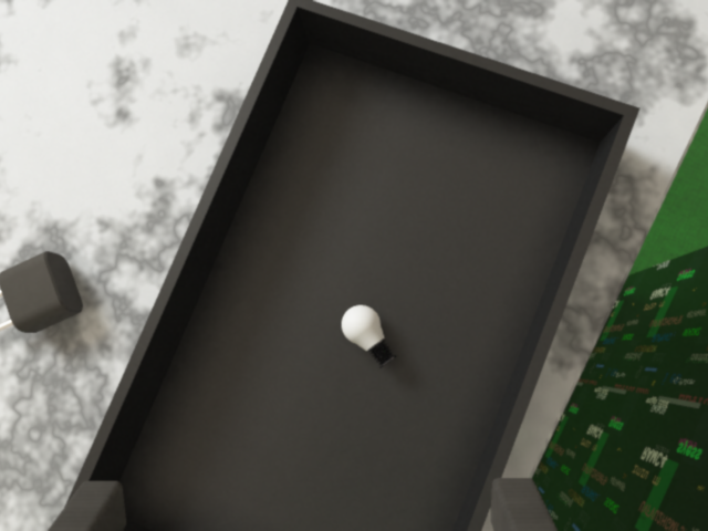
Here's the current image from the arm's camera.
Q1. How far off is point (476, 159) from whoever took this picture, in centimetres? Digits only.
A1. 35.6

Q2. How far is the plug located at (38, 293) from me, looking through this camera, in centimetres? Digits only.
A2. 34.8

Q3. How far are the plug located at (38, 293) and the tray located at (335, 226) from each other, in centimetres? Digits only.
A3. 17.3

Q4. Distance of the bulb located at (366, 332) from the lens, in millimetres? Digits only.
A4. 329

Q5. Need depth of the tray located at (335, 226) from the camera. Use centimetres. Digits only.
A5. 35.9

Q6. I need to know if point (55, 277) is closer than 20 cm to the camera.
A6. no

